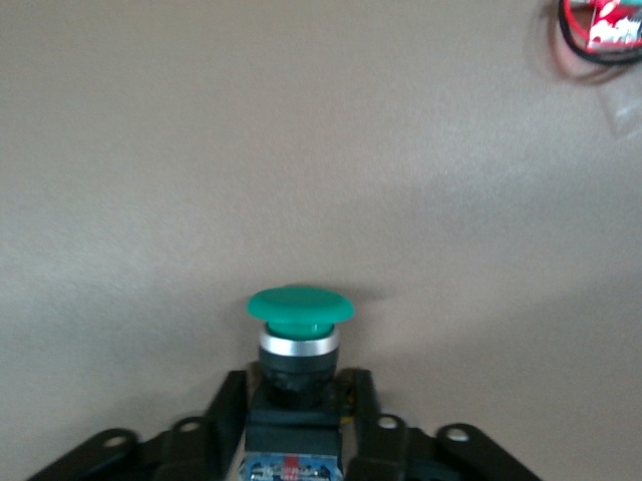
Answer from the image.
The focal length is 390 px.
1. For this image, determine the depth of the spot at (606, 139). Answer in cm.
About 15.7cm.
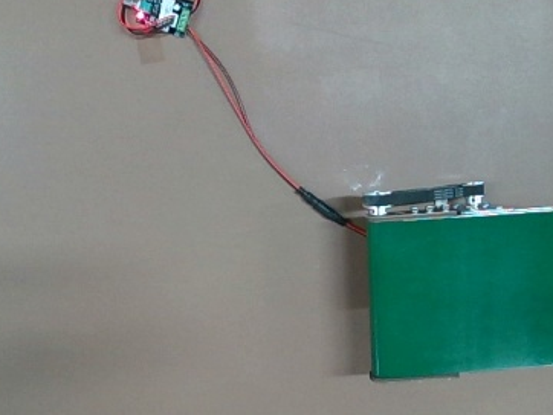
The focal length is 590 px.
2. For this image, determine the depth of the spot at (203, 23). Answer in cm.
About 57.8cm.
